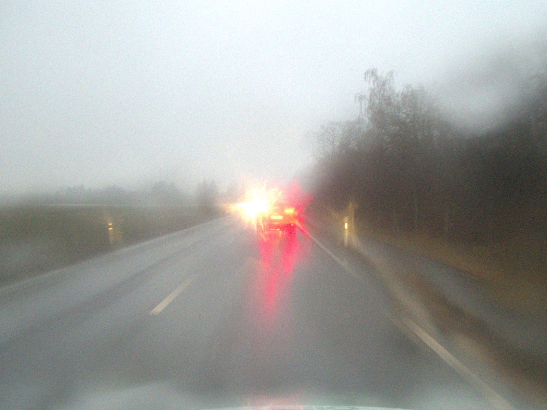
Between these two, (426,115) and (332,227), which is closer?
(332,227)

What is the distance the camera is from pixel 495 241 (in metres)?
21.1

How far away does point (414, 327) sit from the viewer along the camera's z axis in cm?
700

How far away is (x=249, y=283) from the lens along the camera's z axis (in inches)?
421

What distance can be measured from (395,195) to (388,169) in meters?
4.04

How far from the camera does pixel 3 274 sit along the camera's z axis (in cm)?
1303

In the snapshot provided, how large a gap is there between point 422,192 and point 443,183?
5125 millimetres

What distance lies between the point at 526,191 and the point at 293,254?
9782mm

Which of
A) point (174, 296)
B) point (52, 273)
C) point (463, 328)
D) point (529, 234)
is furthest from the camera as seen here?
point (529, 234)

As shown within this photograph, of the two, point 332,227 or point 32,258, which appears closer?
point 32,258

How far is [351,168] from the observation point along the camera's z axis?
51.9m

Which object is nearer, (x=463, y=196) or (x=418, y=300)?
(x=418, y=300)

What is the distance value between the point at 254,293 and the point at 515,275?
24.1 feet

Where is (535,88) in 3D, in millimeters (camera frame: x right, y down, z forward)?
(7634, -3244, 15900)

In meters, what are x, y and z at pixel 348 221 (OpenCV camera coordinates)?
(2.78, 0.57, 20.45)

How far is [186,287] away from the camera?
391 inches

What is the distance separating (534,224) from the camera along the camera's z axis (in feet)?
53.8

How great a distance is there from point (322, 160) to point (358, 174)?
8.62 m

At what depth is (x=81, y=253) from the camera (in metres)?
18.2

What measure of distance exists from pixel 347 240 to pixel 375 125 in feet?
45.9

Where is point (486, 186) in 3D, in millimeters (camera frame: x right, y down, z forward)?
(7633, -643, 19628)

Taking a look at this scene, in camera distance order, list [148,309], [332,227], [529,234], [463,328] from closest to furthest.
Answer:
[463,328], [148,309], [529,234], [332,227]

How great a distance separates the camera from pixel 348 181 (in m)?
51.8
